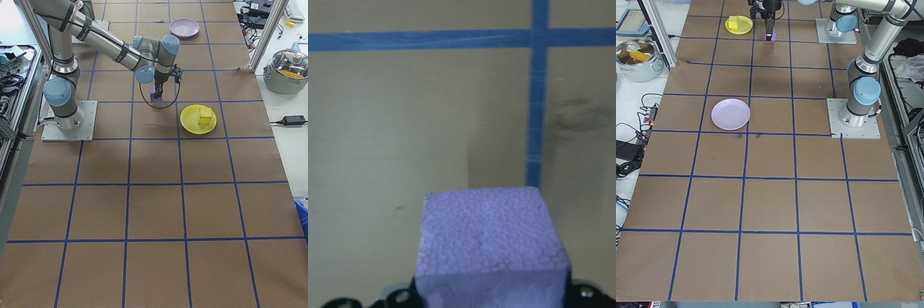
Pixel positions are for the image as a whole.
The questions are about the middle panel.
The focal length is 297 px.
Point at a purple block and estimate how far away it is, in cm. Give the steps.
Location: (490, 247)
Edge pixels: (419, 247), (563, 247)
Span in pixels = 563 - 419 = 144 px
Real span: about 5.9 cm
Depth = focal length * real span / span in pixels = 297 * 5.9 / 144 = 12.2 cm
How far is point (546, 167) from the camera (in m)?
0.197
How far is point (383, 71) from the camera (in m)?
0.179
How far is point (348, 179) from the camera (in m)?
0.204
